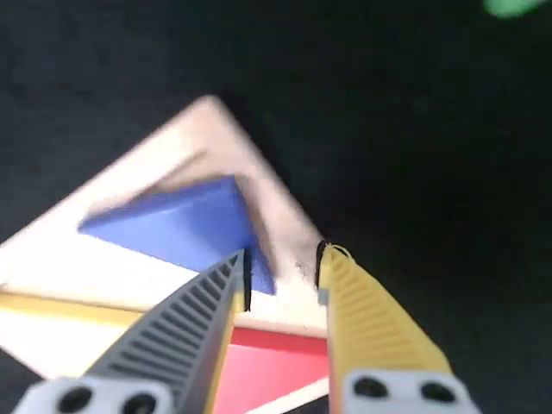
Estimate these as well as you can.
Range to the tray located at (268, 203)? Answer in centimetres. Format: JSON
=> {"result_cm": 11.7}
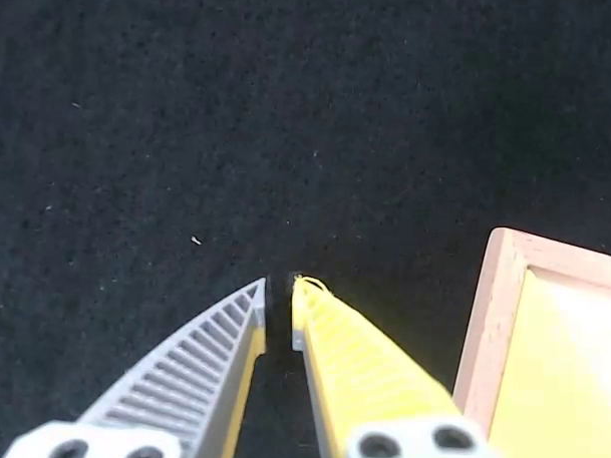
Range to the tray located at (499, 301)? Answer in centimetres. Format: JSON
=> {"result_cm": 14.2}
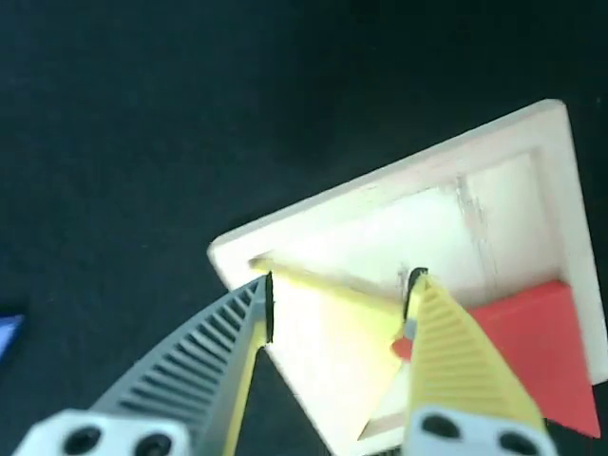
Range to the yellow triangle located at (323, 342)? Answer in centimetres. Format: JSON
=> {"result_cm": 16.6}
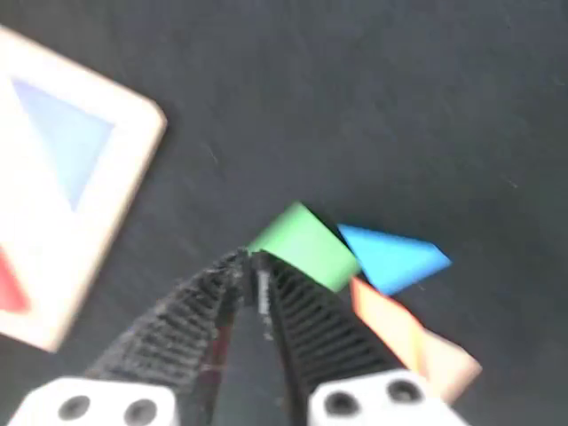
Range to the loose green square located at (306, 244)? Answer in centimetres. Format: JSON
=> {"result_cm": 17.6}
